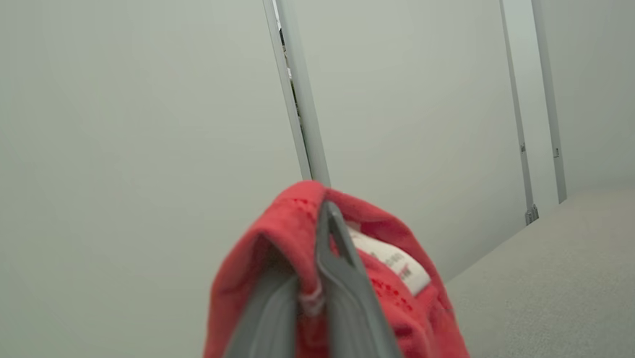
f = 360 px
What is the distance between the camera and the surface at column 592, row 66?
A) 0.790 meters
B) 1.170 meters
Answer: B
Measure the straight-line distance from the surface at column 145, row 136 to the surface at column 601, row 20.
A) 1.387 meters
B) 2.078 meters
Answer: A
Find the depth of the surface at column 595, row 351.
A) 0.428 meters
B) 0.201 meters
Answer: A
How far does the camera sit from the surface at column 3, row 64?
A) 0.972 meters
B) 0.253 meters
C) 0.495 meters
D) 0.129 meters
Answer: C
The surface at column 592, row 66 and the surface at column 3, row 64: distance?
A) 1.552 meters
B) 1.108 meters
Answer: A
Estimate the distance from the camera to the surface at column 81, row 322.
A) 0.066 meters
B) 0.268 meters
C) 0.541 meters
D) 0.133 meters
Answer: C
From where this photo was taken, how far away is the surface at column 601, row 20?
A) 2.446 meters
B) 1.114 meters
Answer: B
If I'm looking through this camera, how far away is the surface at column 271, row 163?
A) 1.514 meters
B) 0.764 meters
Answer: B
